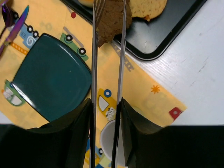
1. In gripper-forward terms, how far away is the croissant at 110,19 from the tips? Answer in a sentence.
Along the gripper's pointing direction, the croissant at 110,19 lies ahead of the fingertips by 16.5 centimetres.
